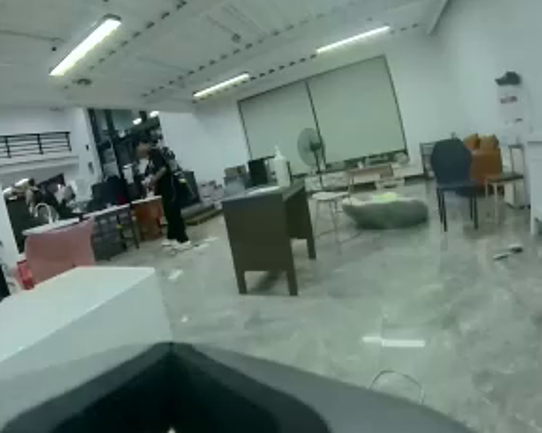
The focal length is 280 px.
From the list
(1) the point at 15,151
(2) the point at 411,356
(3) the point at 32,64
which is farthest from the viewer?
(1) the point at 15,151

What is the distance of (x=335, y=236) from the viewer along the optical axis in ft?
11.080

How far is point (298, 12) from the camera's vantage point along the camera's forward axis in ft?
12.087

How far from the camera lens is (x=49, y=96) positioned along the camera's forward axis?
10.299 ft

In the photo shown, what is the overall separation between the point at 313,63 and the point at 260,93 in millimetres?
1128

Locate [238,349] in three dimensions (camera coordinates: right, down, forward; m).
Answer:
(-0.154, 0.738, 1.513)

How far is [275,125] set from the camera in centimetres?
537.6

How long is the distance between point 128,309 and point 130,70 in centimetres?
413.3

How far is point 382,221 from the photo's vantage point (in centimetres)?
323.0

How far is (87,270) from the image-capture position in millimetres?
1461

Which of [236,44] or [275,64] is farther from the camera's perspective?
[275,64]

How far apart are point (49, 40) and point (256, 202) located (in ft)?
9.418

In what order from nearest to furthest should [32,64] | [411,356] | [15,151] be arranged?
1. [411,356]
2. [32,64]
3. [15,151]

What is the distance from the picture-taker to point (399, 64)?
5140mm

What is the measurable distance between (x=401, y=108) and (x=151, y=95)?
15.467ft

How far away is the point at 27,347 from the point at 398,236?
3.111m

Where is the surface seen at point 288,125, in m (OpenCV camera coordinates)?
(0.381, -1.710, 5.359)

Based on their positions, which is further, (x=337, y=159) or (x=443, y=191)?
(x=337, y=159)

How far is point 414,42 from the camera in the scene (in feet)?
16.253

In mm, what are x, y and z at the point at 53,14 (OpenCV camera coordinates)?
(-1913, -1982, 1791)

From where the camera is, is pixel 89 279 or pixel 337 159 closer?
pixel 89 279

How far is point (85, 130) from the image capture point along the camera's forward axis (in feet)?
15.040

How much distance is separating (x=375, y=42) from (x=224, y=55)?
281.2 centimetres
